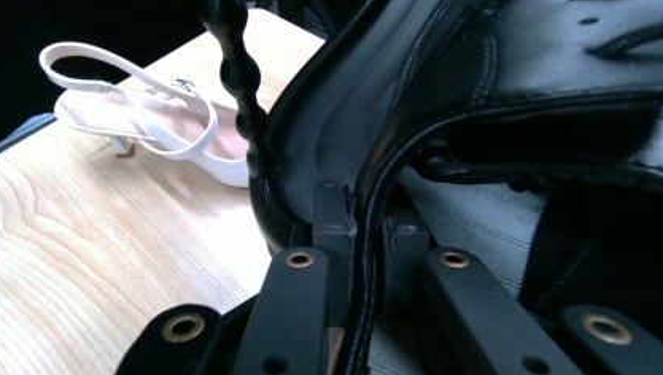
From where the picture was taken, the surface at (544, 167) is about 75 millimetres away.
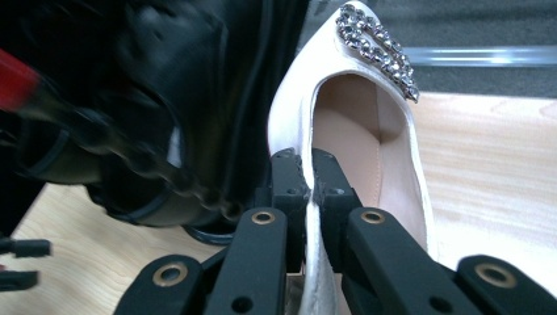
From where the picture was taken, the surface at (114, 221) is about 453 millimetres away.
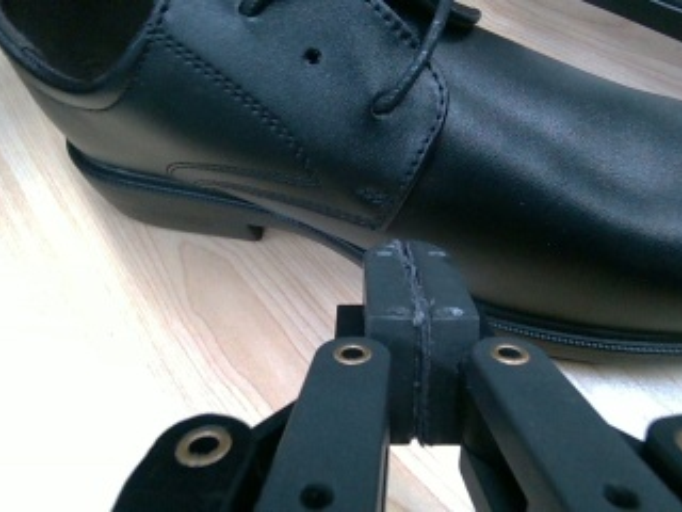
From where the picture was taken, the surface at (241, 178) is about 142 millimetres away.
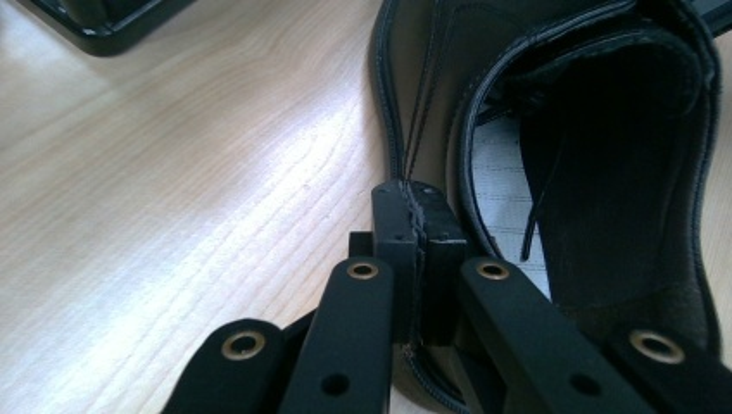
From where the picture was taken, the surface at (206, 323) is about 147 millimetres away.
